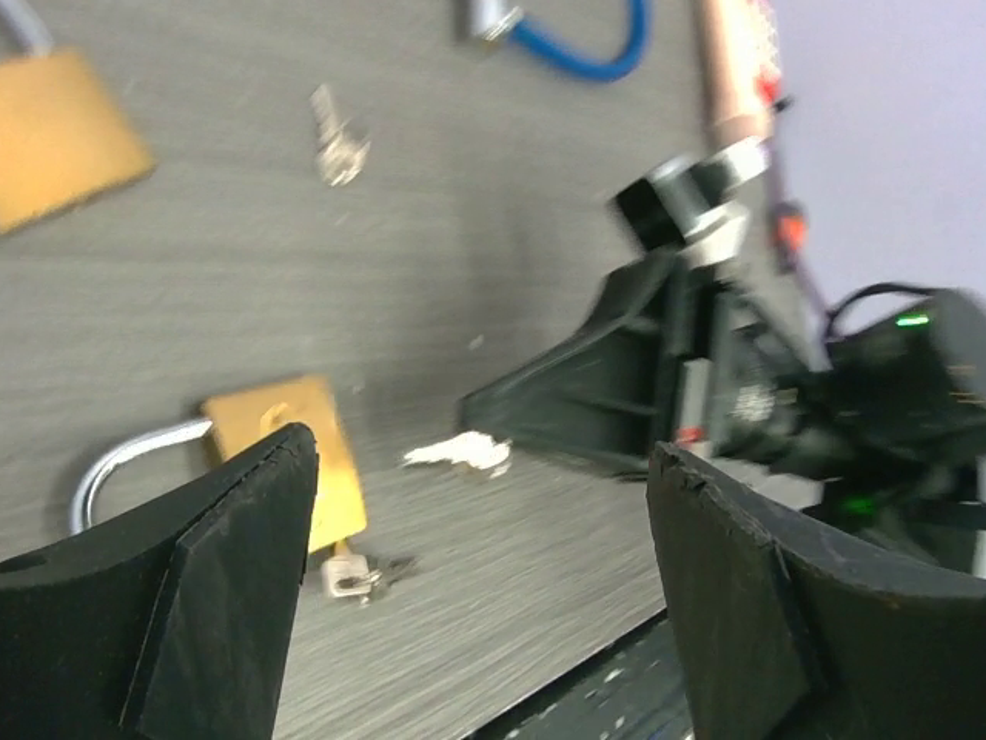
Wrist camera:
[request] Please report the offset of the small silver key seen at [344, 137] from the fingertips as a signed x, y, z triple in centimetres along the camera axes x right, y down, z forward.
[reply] -7.0, -12.7, 16.0
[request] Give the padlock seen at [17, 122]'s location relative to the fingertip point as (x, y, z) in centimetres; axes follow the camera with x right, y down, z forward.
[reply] -14.6, -9.5, 5.4
